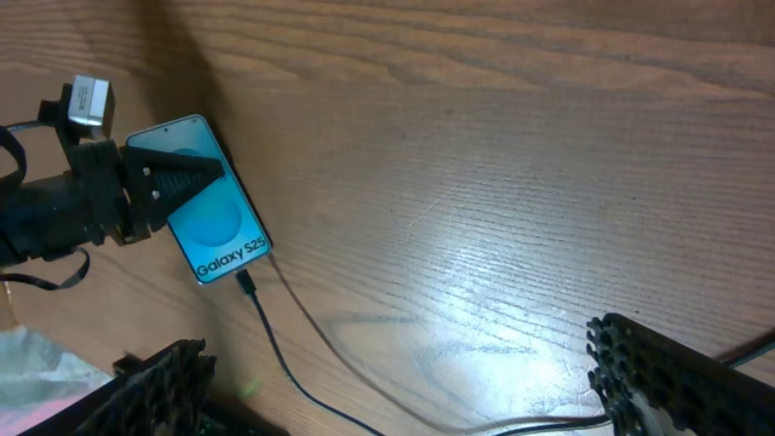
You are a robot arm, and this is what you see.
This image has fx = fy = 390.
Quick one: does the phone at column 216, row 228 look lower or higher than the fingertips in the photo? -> higher
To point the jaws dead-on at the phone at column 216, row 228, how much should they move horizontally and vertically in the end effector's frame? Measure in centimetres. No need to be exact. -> 15 cm to the left, then 9 cm down
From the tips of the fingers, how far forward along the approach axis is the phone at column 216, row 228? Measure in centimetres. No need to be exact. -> roughly 24 cm
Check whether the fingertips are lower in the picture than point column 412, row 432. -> no
